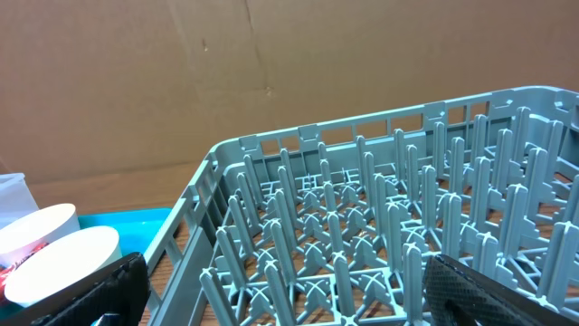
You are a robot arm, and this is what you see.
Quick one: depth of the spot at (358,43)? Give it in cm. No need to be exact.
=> About 52 cm
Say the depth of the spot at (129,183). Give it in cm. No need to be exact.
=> About 66 cm
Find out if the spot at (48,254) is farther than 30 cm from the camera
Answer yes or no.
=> Yes
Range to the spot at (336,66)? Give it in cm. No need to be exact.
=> About 54 cm
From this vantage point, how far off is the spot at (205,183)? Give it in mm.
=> About 387 mm
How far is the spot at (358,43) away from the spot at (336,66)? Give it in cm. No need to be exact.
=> About 5 cm
